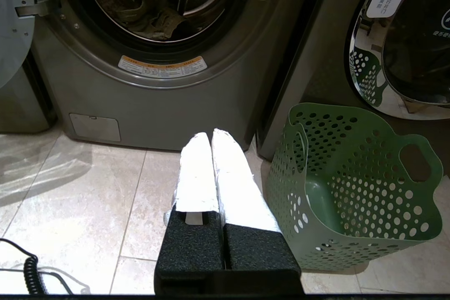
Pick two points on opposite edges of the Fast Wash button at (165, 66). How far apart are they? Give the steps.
True size ~ 23.6 cm
Endpoints: (118, 66), (207, 67)
Size in the image = sqrt((207 - 118)**2 + (67 - 66)**2) = 89 px
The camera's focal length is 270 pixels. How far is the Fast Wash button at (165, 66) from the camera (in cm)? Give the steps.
Depth = focal length * true size / size in the image = 270 * 23.6 / 89 = 71.6 cm
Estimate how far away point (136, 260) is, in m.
0.743
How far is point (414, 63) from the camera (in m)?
0.620
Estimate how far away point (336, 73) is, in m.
0.670
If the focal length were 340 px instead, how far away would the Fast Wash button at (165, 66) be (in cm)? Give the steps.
Depth = focal length * true size / size in the image = 340 * 23.6 / 89 = 90.2 cm
